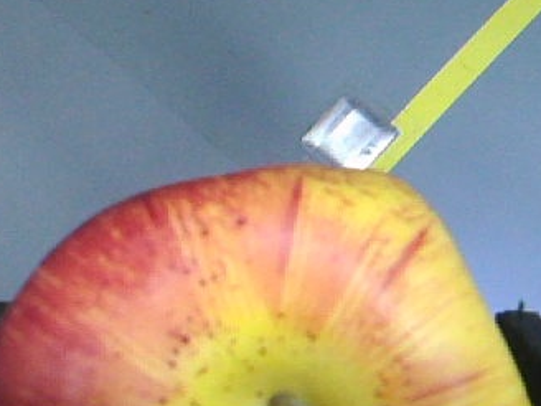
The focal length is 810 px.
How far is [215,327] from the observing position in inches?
3.59

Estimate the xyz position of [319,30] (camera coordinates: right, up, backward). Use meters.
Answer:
(0.079, 0.280, -1.310)

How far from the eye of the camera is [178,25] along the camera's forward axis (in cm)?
140.1

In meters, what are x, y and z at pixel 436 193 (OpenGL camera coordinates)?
(0.234, 0.013, -1.156)

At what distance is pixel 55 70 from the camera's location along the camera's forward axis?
4.777 ft

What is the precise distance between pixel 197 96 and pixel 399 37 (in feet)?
1.118

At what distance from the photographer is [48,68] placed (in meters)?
1.463

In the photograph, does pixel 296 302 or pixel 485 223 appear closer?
pixel 296 302

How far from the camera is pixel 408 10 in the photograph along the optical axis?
1.289 m

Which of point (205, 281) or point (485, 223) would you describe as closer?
point (205, 281)

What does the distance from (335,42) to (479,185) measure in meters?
0.333

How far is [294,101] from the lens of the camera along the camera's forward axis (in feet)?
4.192

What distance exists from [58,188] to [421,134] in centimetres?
59.9

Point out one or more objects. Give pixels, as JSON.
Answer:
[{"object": "metal floor plate", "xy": [350, 134]}]

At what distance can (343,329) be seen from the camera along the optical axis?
92mm

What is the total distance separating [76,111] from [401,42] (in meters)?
0.564

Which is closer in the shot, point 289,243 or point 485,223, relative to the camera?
point 289,243

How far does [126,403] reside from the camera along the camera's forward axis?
8.8 centimetres
